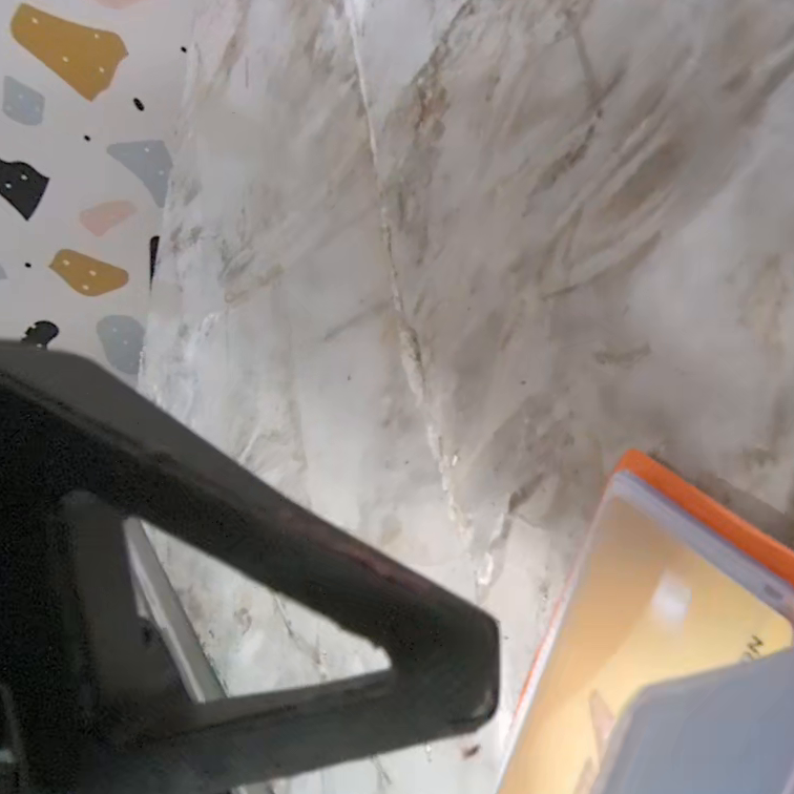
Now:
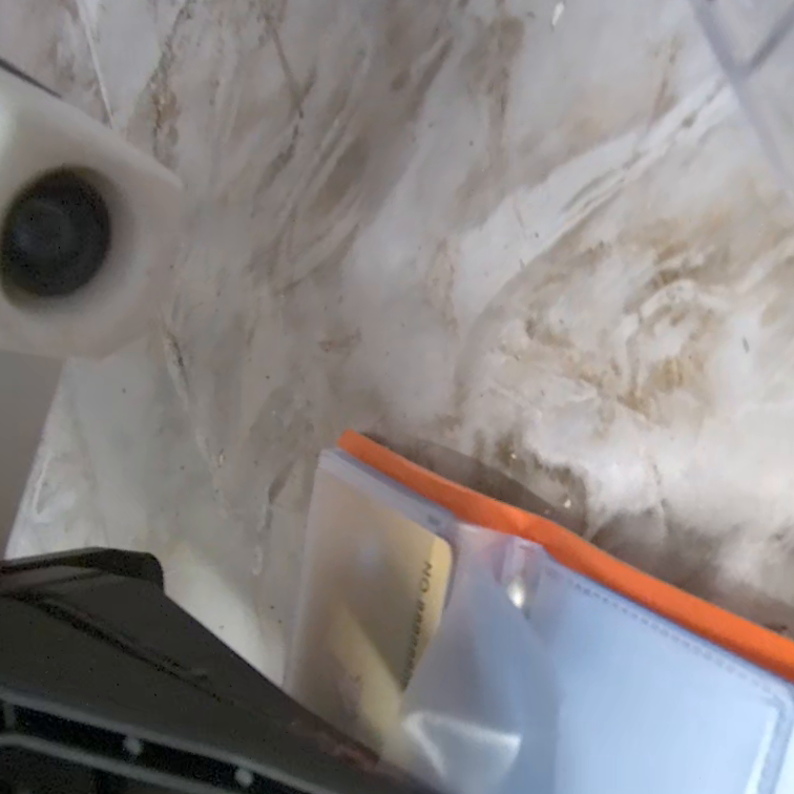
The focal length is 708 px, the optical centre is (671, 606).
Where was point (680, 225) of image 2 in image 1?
out of view
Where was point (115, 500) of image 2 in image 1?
[325, 484]
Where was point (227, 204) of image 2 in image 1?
[495, 201]
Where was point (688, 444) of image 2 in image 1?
out of view
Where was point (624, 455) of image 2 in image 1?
out of view
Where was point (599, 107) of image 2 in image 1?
out of view
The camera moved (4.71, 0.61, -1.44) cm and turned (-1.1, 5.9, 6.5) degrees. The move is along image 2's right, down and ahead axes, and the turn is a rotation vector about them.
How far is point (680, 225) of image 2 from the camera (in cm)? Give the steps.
Same point in image 1: out of view, so can't triangulate
Estimated depth ≈ 11.6 cm
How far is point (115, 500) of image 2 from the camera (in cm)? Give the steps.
Same point in image 1: (325, 484)
Lens distortion: small
With the camera's turn undone = (325, 484) rotated by (1.1, -5.9, -6.5) degrees = (215, 509)
Shift in x = 215 - 115 = 100 px
Pixels from centre = 215 - 671 = -456 px
Depth = (focal length · move right - pixels from centre · move ahead) / shift = (708 · 4.71 - (-456) · (-1.44)) / 100 = (3334.68 - 656.64) / 100 = 2678.04 / 100 = 26.8 cm
